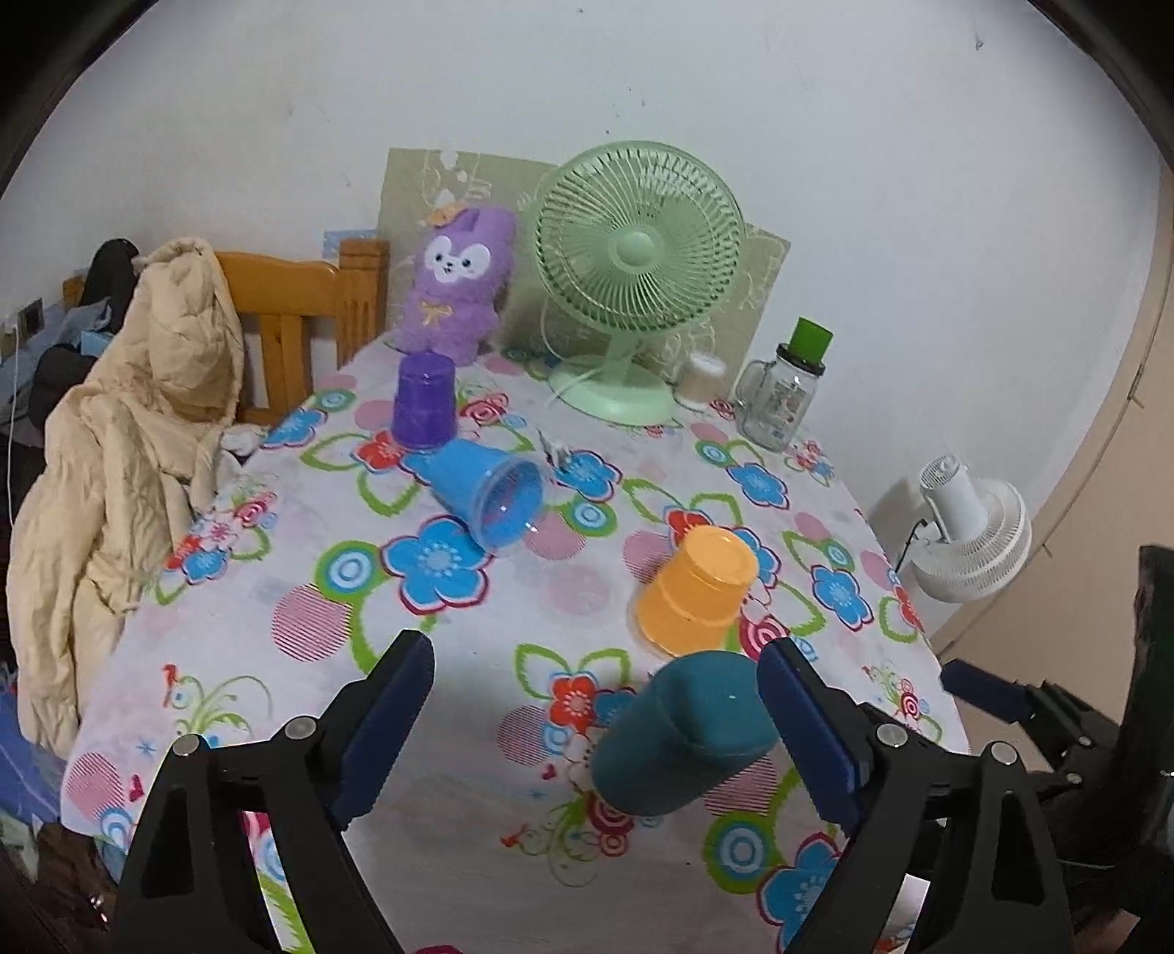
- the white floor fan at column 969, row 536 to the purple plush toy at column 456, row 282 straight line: 37.4 in
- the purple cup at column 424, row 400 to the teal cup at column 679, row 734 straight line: 13.4 in
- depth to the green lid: 20.0 in
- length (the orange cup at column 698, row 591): 3.6 in
